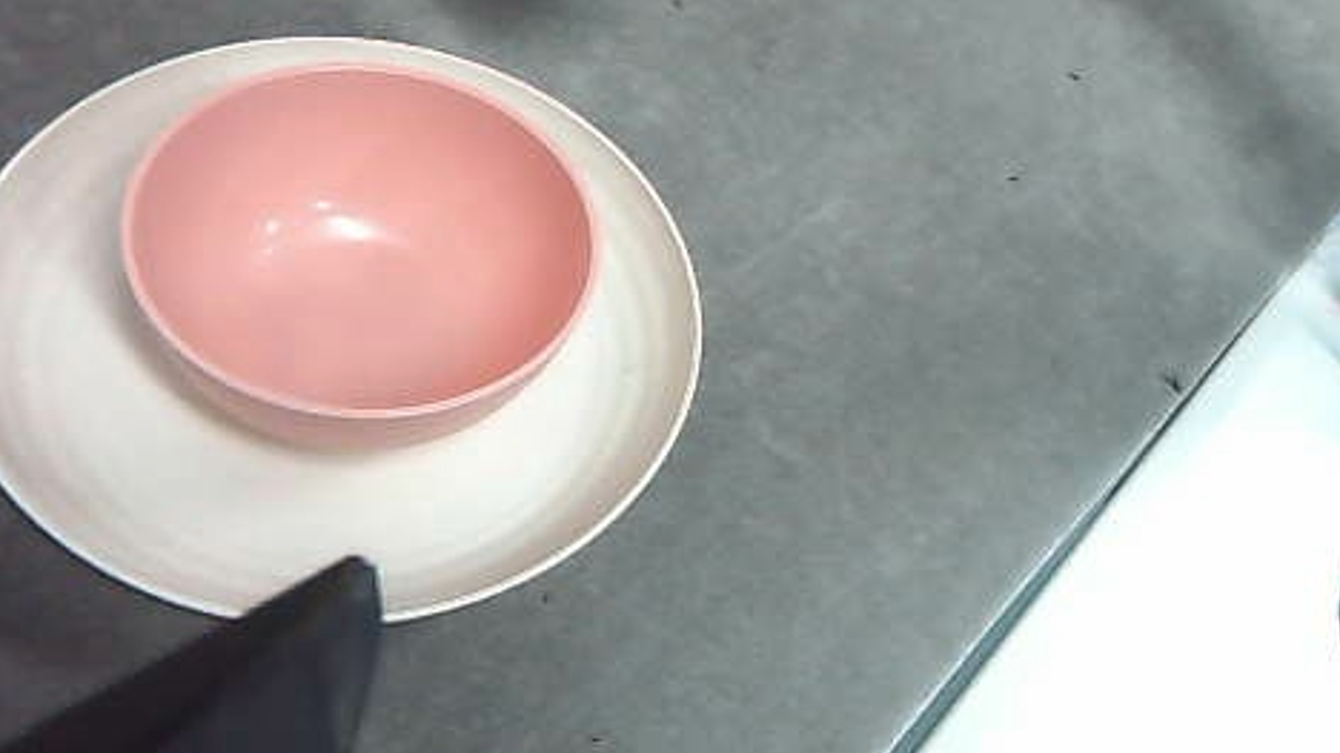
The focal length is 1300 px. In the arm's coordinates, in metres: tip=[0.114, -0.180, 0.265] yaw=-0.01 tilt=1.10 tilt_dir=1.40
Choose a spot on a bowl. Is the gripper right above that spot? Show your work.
Bowl: at (359, 241)
Where the gripper would land: below the image
Gap right in the image ~ -0.096 m
Gap up in the image ~ 0.220 m
Image right, in the arm's axes = (cos(yaw), sin(yaw)) = (cos(-0.01), sin(-0.01)) = (1.000, -0.010)
Image up, in the arm's axes = (-sin(yaw), cos(yaw)) = (0.010, 1.000)
Move = gap right * image right + gap up * image up = -0.096 * (1.000, -0.010) + 0.220 * (0.010, 1.000) = (-0.094, 0.221) m
Goal = tip + move = (0.114, -0.180) + (-0.094, 0.221) = (0.020, 0.041) m
Length of the move = sqrt((-0.094)**2 + 0.221**2) = 0.240 m
Lined up (within 0.02 m)? 0.240 >= 0.02, so no
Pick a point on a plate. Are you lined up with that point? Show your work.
Plate: at (617, 419)
Where the gripper would land: below the image
Gap right in the image ~ -0.009 m
Gap up in the image ~ 0.171 m
Image right, in the arm's axes = (cos(yaw), sin(yaw)) = (cos(-0.01), sin(-0.01)) = (1.000, -0.010)
Image up, in the arm's axes = (-sin(yaw), cos(yaw)) = (0.010, 1.000)
Move = gap right * image right + gap up * image up = -0.009 * (1.000, -0.010) + 0.171 * (0.010, 1.000) = (-0.007, 0.171) m
Goal = tip + move = (0.114, -0.180) + (-0.007, 0.171) = (0.107, -0.009) m
Length of the move = sqrt((-0.007)**2 + 0.171**2) = 0.171 m
Lined up (within 0.02 m)? 0.171 >= 0.02, so no
